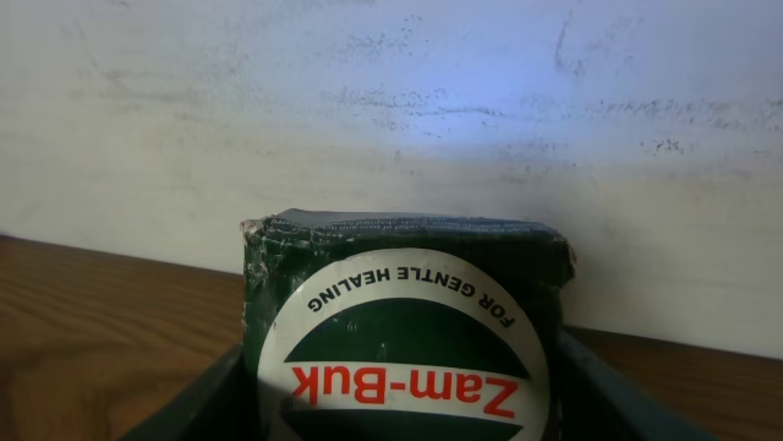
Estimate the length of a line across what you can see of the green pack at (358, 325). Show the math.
Actual size ≈ 5.9 cm
Opposite edges: (245, 324), (558, 327)
Apparent size = sqrt((558 - 245)^2 + (327 - 324)^2) = 313 px
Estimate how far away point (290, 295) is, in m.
0.071
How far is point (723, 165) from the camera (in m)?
0.146
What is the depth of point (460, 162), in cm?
17.8
